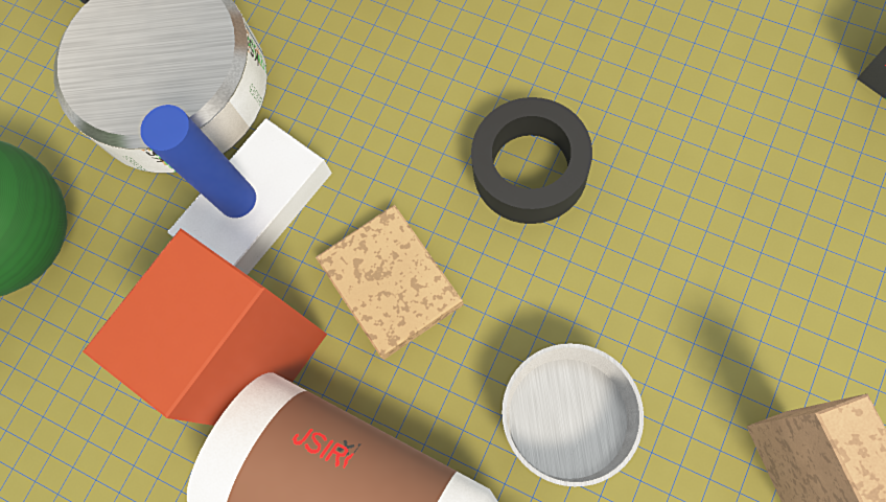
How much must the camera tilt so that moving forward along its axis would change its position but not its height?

73 deg

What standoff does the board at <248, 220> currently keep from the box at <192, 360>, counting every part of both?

0.01m

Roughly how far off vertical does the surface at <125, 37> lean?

90 deg

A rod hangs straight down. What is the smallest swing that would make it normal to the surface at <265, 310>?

90 deg

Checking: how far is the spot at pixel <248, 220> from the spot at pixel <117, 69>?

0.08m

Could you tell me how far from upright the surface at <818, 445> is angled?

0 deg

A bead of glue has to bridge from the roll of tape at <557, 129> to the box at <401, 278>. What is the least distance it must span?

0.03m

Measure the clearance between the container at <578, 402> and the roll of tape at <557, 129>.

0.06m

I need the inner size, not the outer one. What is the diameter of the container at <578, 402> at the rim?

0.05m

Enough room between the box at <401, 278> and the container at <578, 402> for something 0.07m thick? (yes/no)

no

